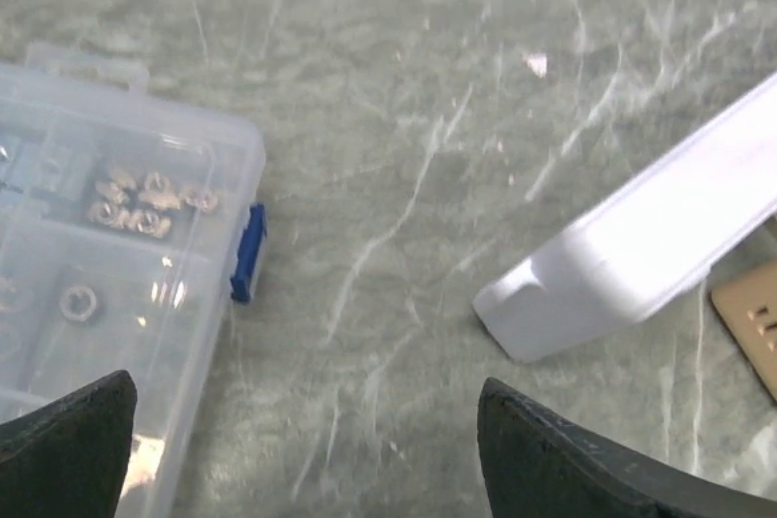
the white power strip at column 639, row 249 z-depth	14.5 centimeters
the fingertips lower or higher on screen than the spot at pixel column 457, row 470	Higher
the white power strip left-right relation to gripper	Right
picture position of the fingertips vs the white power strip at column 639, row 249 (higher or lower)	Lower
